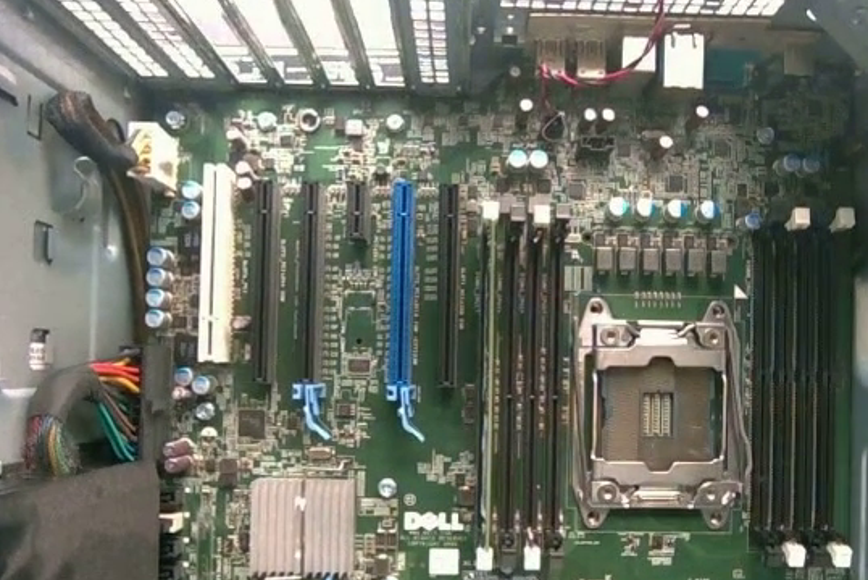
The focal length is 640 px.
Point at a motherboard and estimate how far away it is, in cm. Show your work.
Location: (512, 344)
Opposite edges: (174, 376), (847, 383)
Size in pixels = sqrt((847 - 174)**2 + (383 - 376)**2) = 673 px
Actual size ~ 30.3 cm
Depth = focal length * actual size / size in pixels = 640 * 30.3 / 673 = 28.8 cm
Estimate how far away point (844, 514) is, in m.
0.289
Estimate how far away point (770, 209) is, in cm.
29.0
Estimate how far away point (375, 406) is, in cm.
28.7
